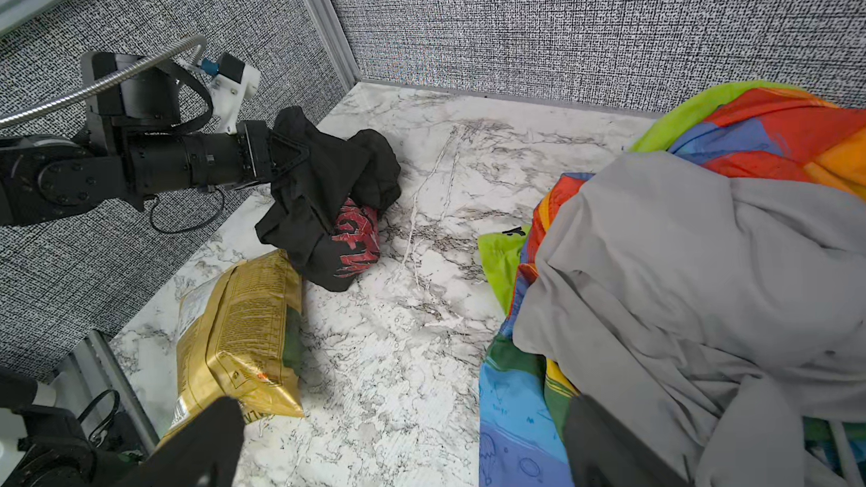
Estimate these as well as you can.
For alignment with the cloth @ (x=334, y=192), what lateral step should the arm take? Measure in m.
0.091 left
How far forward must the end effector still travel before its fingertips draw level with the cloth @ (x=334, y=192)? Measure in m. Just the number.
0.376
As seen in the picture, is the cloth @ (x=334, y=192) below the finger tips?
no
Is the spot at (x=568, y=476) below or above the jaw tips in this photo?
below
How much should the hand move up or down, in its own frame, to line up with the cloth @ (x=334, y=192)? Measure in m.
0.092 down
